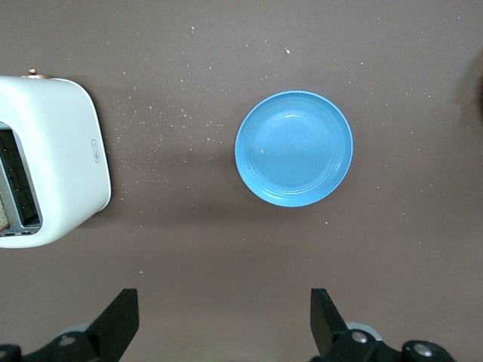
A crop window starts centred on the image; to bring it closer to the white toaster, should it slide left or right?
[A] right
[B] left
B
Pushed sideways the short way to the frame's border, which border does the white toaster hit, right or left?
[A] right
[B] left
B
